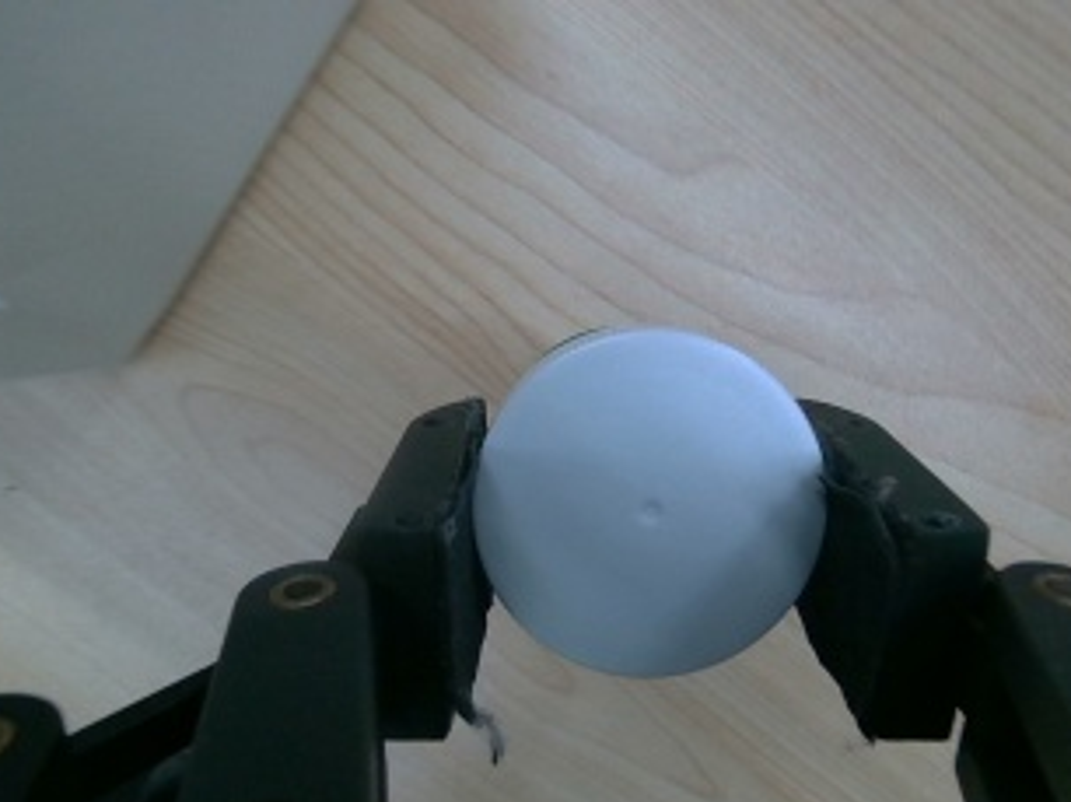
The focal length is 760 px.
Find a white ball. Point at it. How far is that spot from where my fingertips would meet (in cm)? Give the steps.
Where the fingertips would meet: pixel (636, 464), depth ≈ 11.2 cm
White ball: pixel (652, 464), depth ≈ 8.5 cm
Ahead = object depth - fingertip depth = 8.5 - 11.2 = -2.7 cm
Right of the fingertips ≈ 0.0 cm
Down from the fingertips ≈ -0.2 cm
Total distance = √(ahead² + right² + down²) = √((-2.7)² + 0.0² + (-0.2)²) = 2.7 cm
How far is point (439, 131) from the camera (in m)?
0.182
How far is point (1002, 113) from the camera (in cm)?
18.1
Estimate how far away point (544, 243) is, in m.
0.185
